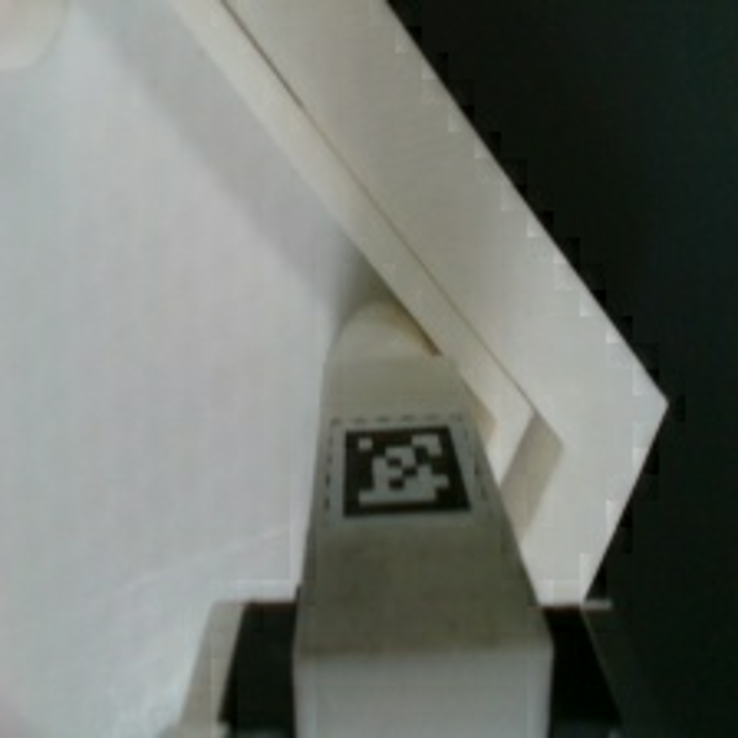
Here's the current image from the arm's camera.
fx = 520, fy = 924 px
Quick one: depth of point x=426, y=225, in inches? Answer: Somewhere near 4.8 inches.
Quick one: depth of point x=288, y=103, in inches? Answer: Somewhere near 4.5 inches.
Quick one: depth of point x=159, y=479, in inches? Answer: Somewhere near 5.9 inches.
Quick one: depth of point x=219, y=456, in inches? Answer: Somewhere near 6.0 inches.
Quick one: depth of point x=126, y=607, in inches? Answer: Somewhere near 6.1 inches.
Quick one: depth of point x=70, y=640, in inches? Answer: Somewhere near 6.1 inches.
